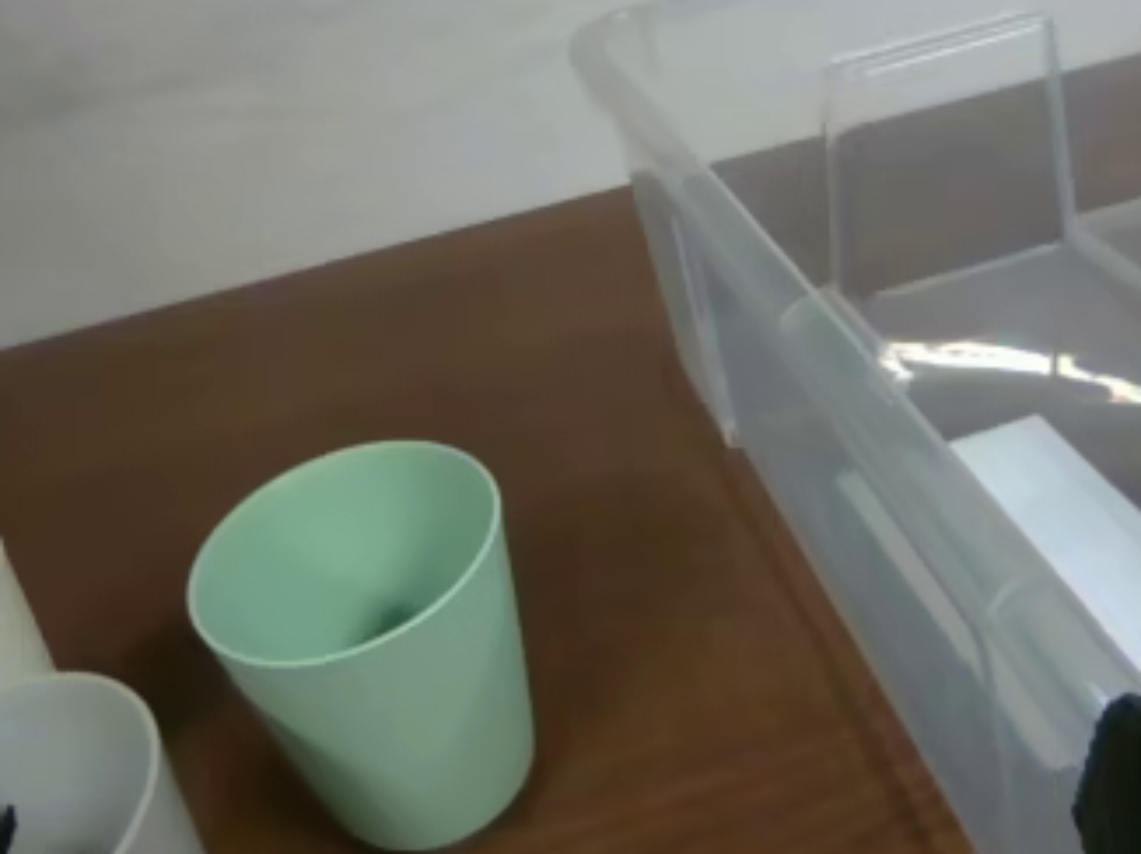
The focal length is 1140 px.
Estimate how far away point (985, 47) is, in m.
0.430
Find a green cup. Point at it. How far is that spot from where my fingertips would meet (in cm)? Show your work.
Where the fingertips would meet: pixel (541, 767), depth ≈ 9.5 cm
Green cup: pixel (351, 572), depth ≈ 31.5 cm
Forward = object depth − fingertip depth = 31.5 − 9.5 = 22.0 cm
Right of the fingertips ≈ -5.5 cm
Down from the fingertips ≈ 2.4 cm
Total distance = √(forward² + right² + down²) = √(22.0² + (-5.5)² + 2.4²) = 22.8 cm
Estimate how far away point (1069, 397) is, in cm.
38.8
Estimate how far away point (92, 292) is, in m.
0.622
